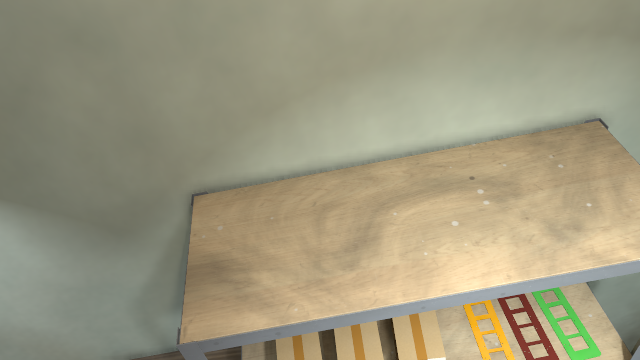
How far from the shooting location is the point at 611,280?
1.68 metres

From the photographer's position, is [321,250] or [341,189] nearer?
[321,250]

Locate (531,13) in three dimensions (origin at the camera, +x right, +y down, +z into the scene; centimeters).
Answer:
(42.0, -33.1, 97.5)

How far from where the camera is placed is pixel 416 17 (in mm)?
952

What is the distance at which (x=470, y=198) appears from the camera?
105.5 cm

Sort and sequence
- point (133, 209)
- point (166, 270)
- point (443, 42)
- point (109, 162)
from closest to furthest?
point (443, 42) → point (109, 162) → point (133, 209) → point (166, 270)

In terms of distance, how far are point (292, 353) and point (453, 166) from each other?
601 millimetres

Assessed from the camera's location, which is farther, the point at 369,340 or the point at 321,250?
the point at 369,340

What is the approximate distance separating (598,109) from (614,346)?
60.2 centimetres

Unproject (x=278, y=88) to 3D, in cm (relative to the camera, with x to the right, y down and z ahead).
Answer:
(-8.6, -19.0, 102.1)

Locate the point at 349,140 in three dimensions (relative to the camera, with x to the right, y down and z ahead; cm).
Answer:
(6.8, -9.1, 113.6)

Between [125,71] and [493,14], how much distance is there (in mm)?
729

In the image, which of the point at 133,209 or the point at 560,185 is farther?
the point at 133,209

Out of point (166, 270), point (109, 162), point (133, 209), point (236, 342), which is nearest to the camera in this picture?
point (236, 342)

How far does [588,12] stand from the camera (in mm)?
989

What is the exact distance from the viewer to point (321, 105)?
1.06 meters

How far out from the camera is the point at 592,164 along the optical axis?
1076 millimetres

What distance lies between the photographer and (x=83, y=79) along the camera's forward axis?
955 mm

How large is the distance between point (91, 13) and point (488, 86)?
81.0cm

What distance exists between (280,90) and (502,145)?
54.2cm

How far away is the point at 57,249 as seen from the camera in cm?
126.1

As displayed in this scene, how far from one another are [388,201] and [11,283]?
1041 millimetres

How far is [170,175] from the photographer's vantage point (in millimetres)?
1142
